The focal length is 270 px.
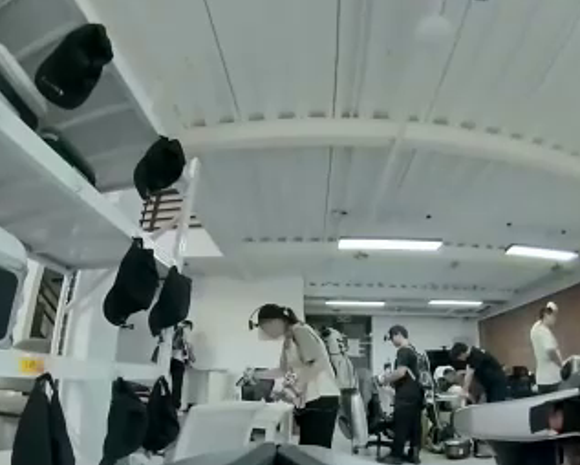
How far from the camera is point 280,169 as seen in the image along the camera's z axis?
273.5 centimetres

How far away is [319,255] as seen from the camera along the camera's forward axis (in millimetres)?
3996

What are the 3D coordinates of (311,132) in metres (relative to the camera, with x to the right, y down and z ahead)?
(0.167, -0.758, 2.146)

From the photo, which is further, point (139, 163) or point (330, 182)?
point (330, 182)

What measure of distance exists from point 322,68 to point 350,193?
141.1cm

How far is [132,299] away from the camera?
66.4 centimetres

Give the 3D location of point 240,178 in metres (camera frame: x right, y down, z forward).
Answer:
(-0.491, -0.556, 2.845)

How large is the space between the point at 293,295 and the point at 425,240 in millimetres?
2265

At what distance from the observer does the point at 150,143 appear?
1037 mm

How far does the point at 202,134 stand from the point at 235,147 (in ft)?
0.974

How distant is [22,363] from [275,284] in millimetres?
4261

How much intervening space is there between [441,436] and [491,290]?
305.3cm

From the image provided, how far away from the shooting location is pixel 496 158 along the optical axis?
6.864 feet

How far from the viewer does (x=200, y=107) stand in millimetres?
2122

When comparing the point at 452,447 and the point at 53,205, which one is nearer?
the point at 53,205

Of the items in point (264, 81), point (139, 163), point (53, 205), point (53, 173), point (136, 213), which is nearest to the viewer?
point (53, 173)

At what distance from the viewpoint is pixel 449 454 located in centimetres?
238.4

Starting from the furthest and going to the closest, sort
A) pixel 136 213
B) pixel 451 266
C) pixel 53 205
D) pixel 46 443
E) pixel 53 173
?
pixel 451 266 → pixel 136 213 → pixel 53 205 → pixel 53 173 → pixel 46 443

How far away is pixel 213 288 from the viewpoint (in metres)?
4.544

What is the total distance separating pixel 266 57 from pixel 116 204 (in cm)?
132.5

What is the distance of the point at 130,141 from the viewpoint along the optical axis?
1028mm

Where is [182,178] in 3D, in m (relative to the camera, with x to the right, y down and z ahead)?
(-0.474, -0.256, 1.216)

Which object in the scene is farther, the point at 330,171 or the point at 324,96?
the point at 330,171
